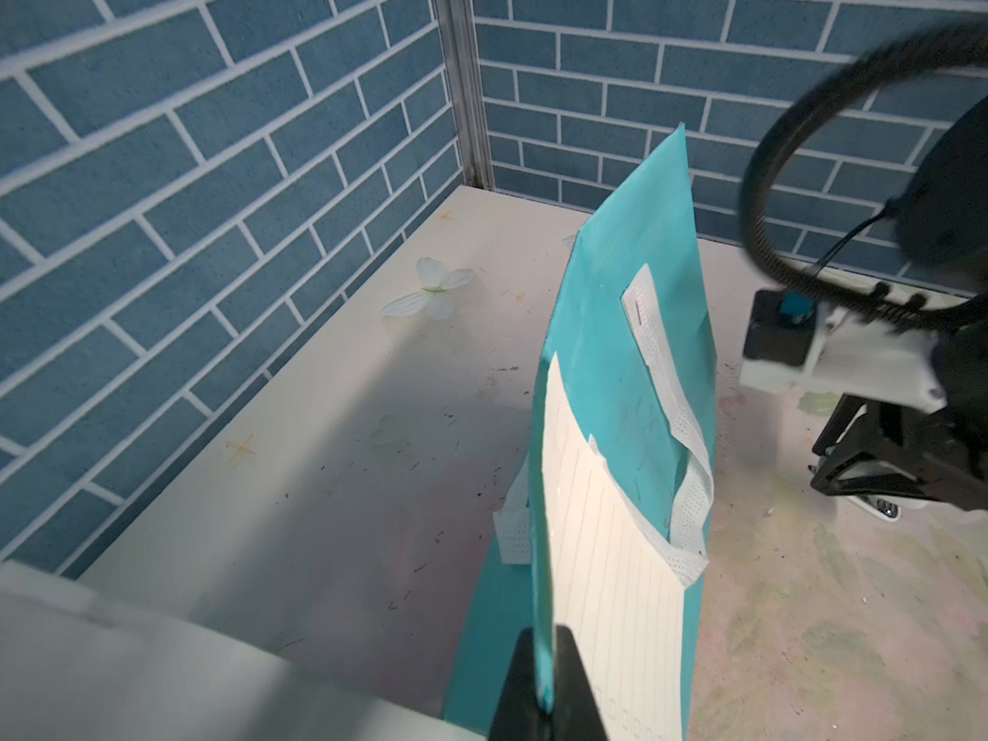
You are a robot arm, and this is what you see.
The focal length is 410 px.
How far ahead along the tool axis is the teal bag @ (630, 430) from the TCP, in centimetres? Tell me briefly.
Looks like 9.1cm.
Should the TCP slide left or right to align with the teal bag? Tell me briefly.
My answer: right.
